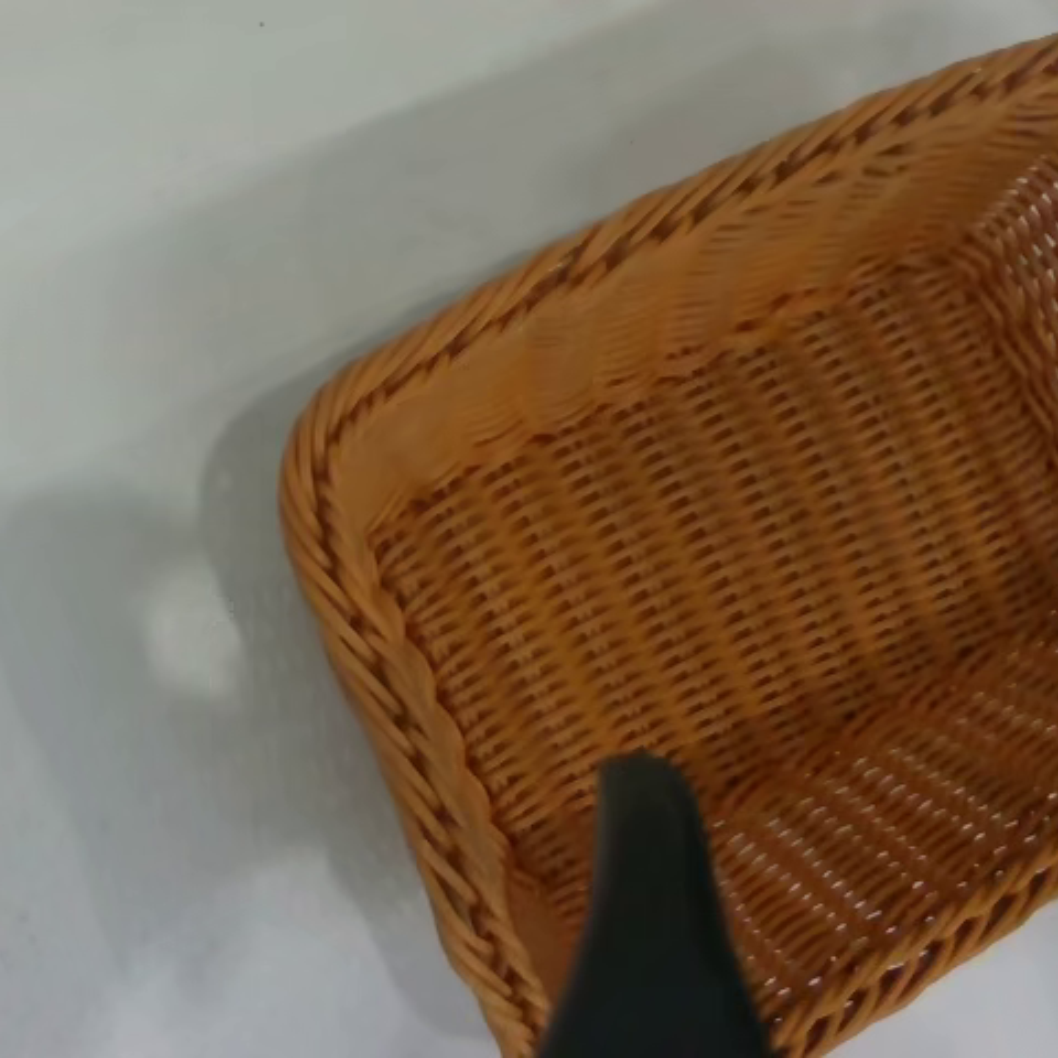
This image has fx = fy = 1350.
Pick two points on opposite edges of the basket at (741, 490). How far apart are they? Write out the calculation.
Real span ≈ 21.2 cm
Edge pixels: (665, 190), (967, 954)
Span in the image = √((967 − 665)² + (954 − 190)²) = 822 px
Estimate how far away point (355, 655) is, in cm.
30.9
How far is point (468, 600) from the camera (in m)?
0.401
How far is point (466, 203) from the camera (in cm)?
42.1
